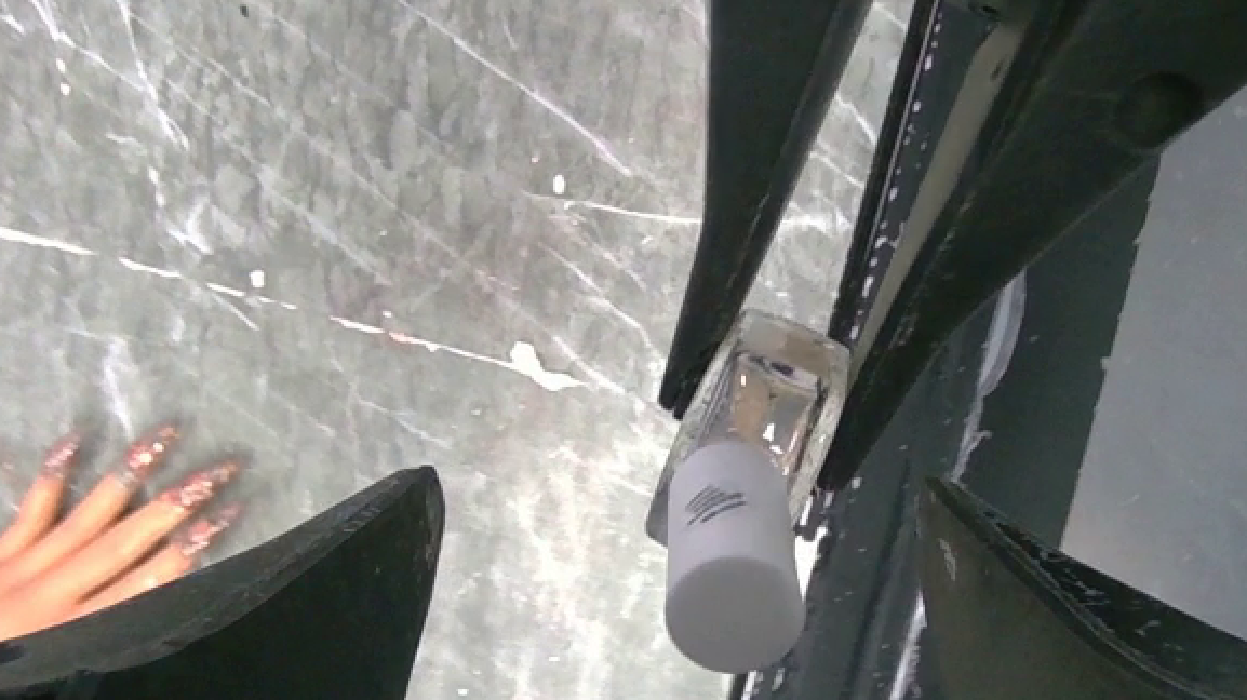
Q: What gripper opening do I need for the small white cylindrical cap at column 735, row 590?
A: 0.6 inches
